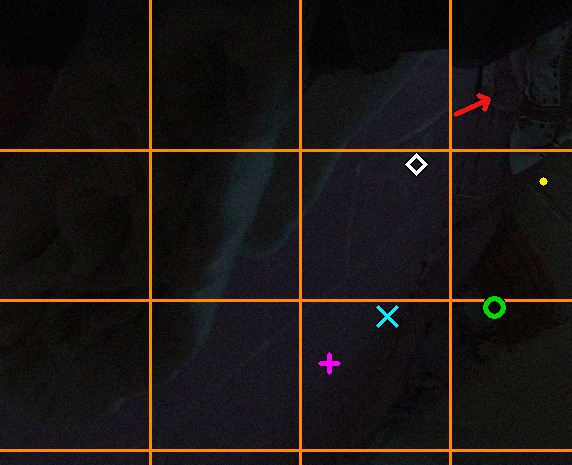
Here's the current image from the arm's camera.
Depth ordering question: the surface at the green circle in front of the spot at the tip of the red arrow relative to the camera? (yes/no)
no

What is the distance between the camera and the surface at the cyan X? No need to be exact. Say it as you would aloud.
nine hundred seventy-eight millimetres

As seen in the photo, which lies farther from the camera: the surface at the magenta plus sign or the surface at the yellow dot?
the surface at the yellow dot

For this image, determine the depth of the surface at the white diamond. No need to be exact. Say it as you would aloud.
seven hundred thirty-one millimetres

